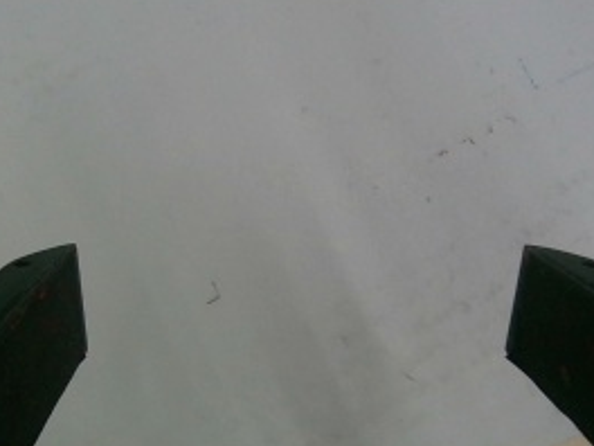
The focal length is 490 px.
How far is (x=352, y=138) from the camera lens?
0.200m

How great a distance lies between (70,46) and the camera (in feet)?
0.672

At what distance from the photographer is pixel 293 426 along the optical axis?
0.185 metres

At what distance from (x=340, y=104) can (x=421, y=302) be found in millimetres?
84

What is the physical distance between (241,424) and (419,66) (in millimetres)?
158

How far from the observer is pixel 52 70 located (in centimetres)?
20.3

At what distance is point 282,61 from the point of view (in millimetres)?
204

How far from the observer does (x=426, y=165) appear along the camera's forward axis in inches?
7.81

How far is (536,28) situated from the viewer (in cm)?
20.6

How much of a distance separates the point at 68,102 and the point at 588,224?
0.214 m

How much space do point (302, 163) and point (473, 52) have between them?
81 millimetres

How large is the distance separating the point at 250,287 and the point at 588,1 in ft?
0.574

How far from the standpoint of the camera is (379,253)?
0.636ft

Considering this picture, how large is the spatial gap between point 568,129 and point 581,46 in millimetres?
34

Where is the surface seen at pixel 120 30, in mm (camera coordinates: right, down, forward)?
(-76, -83, 206)

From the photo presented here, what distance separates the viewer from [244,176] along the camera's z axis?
198 mm

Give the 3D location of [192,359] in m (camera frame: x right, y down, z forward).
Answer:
(-0.041, 0.054, 0.188)

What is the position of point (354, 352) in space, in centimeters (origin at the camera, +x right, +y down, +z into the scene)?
(2.2, 5.0, 18.9)
